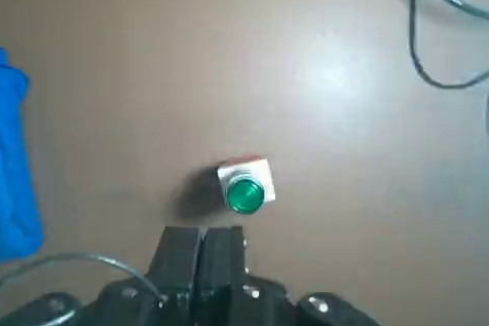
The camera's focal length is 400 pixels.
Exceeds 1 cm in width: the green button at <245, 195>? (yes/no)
Yes.
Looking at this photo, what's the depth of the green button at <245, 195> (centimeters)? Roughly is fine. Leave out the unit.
25
